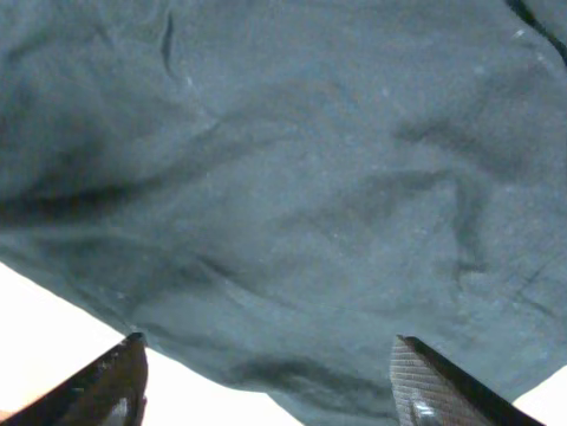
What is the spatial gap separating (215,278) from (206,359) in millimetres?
73

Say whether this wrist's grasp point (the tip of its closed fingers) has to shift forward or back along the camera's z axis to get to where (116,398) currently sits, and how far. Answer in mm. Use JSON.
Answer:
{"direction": "back", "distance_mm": 20}

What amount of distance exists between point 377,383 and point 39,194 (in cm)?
27.2

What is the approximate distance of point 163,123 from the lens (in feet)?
0.747

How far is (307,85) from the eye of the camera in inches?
7.75

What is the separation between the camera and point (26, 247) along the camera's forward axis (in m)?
0.301

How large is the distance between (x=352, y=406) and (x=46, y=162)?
0.271 m

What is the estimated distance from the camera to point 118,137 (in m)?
0.240

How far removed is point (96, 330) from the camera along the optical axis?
31.3 centimetres

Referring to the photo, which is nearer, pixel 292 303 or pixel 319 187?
pixel 319 187

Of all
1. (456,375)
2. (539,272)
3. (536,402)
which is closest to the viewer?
(456,375)

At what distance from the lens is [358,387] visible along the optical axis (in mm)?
255

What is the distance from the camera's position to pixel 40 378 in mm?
362

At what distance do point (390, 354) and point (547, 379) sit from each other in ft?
0.281

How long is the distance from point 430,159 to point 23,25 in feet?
0.833

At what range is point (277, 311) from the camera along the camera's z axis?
9.92 inches

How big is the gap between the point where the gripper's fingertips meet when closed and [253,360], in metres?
0.192

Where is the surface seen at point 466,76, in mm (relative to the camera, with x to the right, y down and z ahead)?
(84, -63, 176)

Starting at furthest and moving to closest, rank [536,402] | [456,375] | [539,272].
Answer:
[536,402] > [539,272] > [456,375]

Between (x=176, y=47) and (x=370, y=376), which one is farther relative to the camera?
(x=370, y=376)

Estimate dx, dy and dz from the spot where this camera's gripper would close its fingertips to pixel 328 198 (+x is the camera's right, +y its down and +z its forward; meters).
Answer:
(0.027, -0.043, 0.120)

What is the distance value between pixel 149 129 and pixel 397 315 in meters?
0.186

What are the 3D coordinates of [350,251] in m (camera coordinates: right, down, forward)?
(0.038, 0.022, 0.222)

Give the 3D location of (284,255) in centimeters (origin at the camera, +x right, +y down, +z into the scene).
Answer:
(0.0, 2.6, 23.5)

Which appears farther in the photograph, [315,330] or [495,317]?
[315,330]

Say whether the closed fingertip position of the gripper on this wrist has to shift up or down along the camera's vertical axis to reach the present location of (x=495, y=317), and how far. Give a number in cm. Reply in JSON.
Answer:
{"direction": "down", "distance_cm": 2.3}

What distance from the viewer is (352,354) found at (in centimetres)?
24.7
